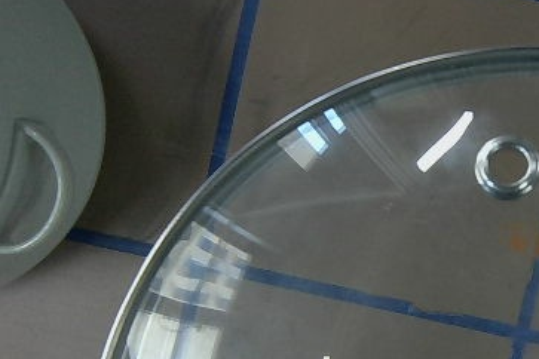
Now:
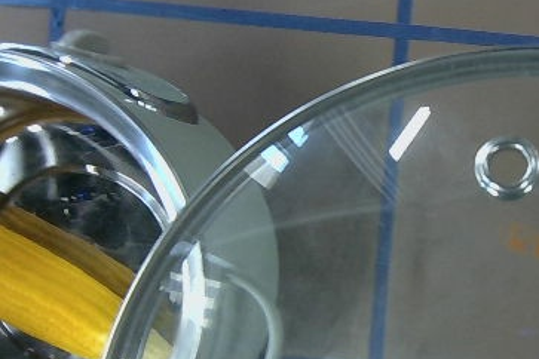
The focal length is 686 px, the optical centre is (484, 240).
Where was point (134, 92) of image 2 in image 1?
out of view
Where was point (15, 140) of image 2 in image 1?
out of view
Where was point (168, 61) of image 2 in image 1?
out of view
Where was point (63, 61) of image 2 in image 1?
out of view
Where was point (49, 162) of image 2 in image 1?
out of view
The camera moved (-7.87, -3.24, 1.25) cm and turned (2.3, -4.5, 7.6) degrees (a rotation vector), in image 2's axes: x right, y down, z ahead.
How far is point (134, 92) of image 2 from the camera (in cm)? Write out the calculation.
Same point in image 1: out of view, so can't triangulate
Estimated depth ≈ 37.2 cm
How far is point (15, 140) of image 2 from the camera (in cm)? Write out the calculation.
Same point in image 1: out of view, so can't triangulate
Estimated depth ≈ 42.0 cm
